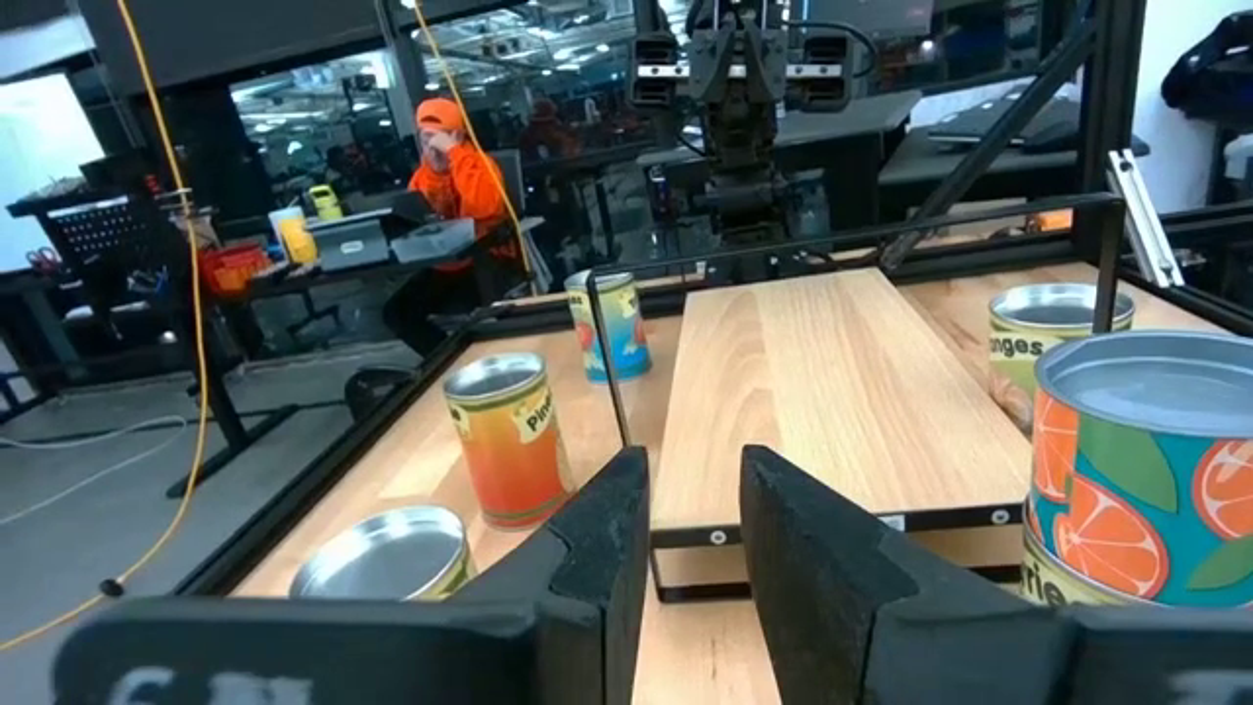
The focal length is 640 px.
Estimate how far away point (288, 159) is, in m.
3.22
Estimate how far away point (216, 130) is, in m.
3.11
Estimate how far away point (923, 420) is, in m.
0.37
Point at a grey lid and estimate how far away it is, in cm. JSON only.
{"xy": [1156, 380], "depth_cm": 18.0}
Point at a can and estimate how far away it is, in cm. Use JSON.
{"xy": [498, 392], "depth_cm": 38.2}
